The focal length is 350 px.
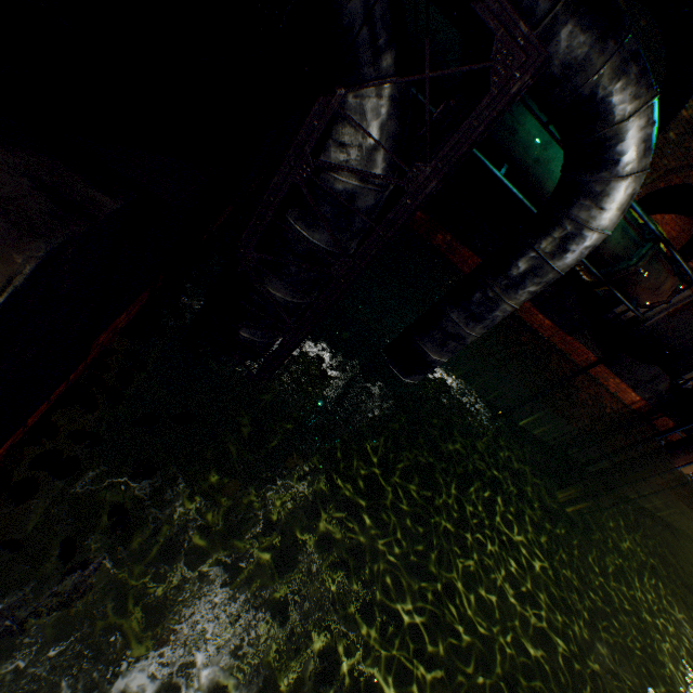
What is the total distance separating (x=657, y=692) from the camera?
10.3m

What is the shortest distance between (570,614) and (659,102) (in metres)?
13.6

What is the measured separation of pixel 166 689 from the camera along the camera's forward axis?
426 centimetres

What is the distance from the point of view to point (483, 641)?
7.66 m

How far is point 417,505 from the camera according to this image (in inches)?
348

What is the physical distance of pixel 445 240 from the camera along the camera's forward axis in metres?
8.75

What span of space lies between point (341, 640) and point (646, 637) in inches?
495

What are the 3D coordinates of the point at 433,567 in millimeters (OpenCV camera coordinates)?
(1998, 5075, 7941)

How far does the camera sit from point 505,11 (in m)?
1.38

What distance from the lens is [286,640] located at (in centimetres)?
530

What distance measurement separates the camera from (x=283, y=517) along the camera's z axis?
6.68 m

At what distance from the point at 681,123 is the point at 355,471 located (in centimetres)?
1108

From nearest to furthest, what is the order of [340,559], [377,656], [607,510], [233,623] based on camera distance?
[233,623]
[377,656]
[340,559]
[607,510]

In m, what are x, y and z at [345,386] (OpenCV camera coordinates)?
(-0.01, 0.56, 4.91)

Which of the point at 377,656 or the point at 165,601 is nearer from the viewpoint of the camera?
the point at 165,601

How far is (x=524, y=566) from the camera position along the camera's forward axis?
33.3ft

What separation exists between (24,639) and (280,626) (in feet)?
10.6

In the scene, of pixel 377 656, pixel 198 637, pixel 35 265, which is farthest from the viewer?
pixel 377 656

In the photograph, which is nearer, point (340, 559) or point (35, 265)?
point (35, 265)

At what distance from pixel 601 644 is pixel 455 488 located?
6229 mm

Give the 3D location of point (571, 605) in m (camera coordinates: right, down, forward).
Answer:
(6.65, 7.68, 10.26)

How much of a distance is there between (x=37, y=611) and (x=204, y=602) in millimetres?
1987

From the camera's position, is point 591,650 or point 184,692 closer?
point 184,692
